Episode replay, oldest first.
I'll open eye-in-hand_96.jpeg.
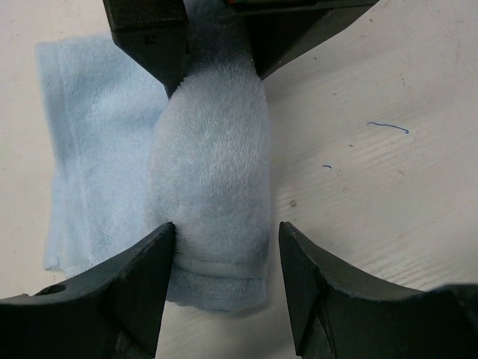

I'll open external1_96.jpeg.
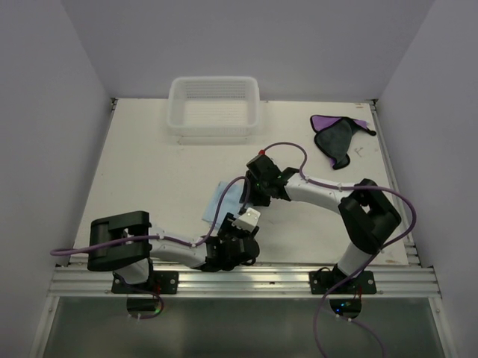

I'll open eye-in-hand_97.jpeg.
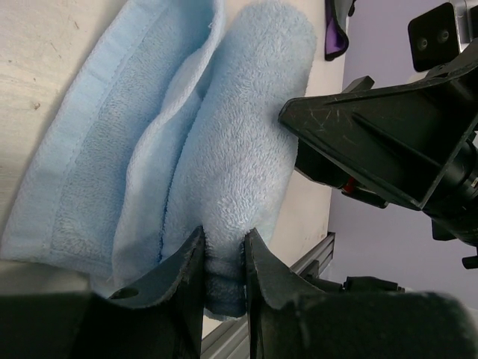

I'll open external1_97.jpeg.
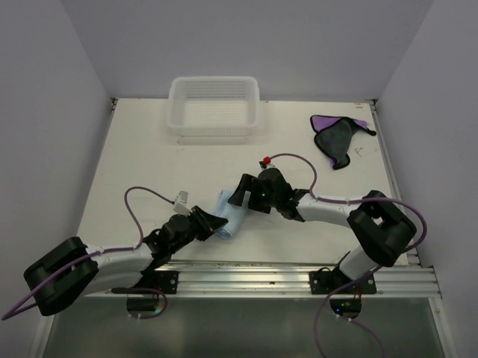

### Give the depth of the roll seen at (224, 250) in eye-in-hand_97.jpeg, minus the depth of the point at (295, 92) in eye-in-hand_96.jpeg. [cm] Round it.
-7

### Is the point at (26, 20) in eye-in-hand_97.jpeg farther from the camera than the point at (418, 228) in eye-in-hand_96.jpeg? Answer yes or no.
no

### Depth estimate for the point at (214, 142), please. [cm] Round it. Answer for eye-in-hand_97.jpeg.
14

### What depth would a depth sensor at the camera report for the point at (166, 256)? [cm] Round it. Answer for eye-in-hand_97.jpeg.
15

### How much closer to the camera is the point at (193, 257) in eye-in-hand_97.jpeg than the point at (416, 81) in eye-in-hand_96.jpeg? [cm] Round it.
8

